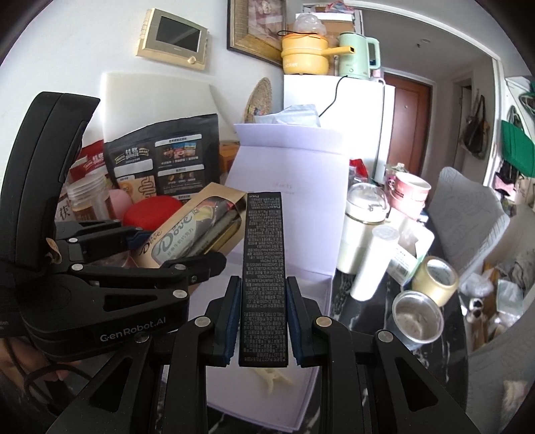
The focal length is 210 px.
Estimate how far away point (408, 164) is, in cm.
286.0
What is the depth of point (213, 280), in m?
0.350
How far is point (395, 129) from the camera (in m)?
2.707
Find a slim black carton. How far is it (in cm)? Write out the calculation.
Pixel: (264, 277)
Edge pixels: (241, 279), (285, 279)
Size in the image = 285 - 241 = 44 px
Actual size ≈ 2.5 cm
Depth = focal length · actual size / size in the image = 210 · 2.5 / 44 = 11.9 cm
